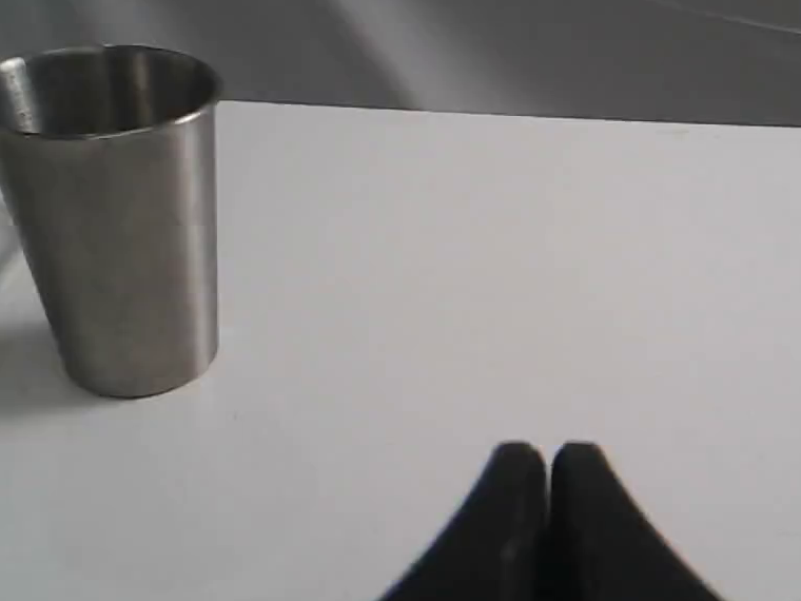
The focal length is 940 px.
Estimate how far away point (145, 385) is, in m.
0.382
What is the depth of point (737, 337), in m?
0.468
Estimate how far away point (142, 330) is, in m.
0.366
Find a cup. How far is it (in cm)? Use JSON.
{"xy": [106, 218], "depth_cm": 33.0}
